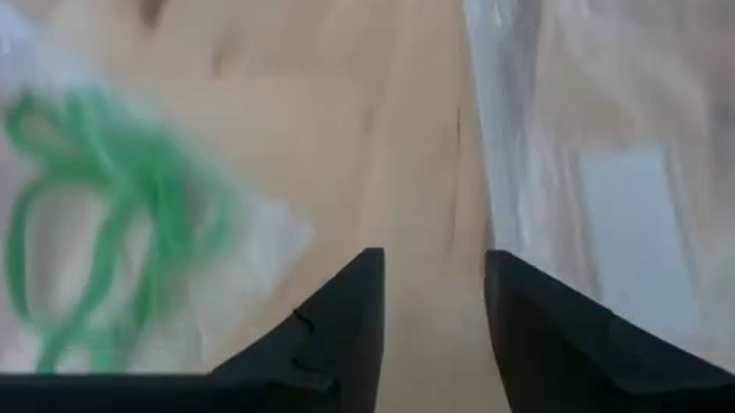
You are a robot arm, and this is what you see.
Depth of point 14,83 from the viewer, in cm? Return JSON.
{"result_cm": 18.1}
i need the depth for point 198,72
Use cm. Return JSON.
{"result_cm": 16.8}
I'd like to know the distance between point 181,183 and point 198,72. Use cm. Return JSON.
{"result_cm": 4.0}
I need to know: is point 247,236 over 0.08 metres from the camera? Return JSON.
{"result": true}
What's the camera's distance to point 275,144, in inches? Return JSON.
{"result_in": 6.0}
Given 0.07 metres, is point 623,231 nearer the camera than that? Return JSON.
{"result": false}
